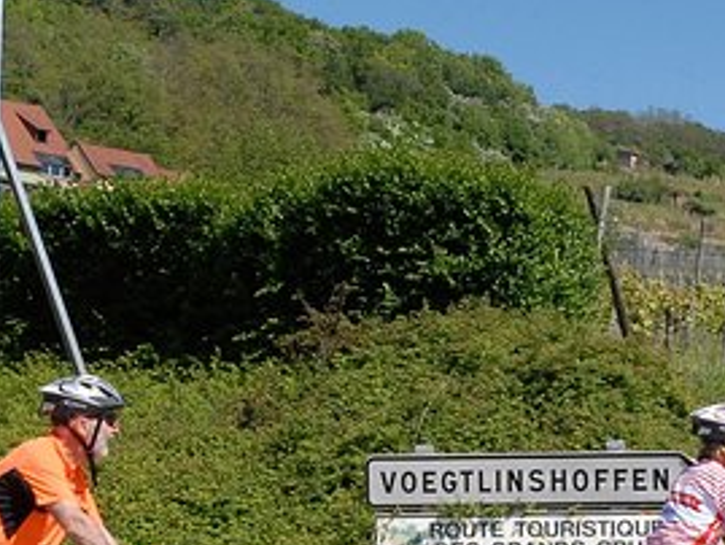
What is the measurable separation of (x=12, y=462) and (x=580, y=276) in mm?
9542

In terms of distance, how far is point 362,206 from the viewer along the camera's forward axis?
51.1 feet

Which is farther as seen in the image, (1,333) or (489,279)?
(1,333)

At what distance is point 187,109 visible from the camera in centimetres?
7438

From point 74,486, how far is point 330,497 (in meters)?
4.84

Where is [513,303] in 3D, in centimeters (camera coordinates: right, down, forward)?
(125, 26, 1500)

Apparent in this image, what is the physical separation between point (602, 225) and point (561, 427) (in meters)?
4.92

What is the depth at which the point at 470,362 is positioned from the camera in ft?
42.5

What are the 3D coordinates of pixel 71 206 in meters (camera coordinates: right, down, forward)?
(-3.01, -0.68, 18.69)

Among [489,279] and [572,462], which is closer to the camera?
[572,462]

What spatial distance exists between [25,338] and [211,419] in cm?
539

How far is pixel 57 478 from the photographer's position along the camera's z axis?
641 cm

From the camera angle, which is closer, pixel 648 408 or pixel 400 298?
pixel 648 408

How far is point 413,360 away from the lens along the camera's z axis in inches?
526

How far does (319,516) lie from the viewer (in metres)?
10.9

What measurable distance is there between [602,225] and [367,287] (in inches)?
91.3

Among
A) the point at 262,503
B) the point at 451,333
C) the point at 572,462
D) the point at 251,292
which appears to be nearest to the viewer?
the point at 572,462

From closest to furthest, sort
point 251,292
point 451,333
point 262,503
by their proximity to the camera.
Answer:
point 262,503 < point 451,333 < point 251,292

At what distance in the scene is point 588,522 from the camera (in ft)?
31.8

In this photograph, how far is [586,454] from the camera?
9.65 meters

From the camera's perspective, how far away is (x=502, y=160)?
16.7 meters

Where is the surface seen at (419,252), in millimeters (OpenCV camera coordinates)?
(476, -168, 15223)

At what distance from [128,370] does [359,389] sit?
4.66 m
